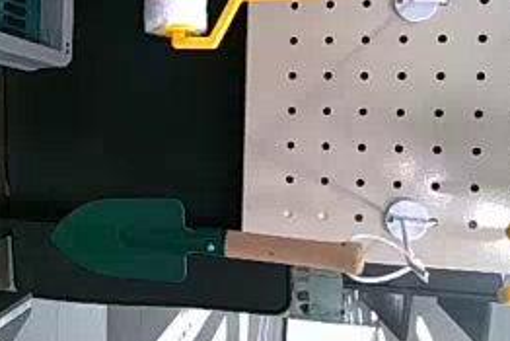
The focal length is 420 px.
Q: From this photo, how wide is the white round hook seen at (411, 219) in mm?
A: 33
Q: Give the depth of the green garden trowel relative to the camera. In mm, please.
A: 291
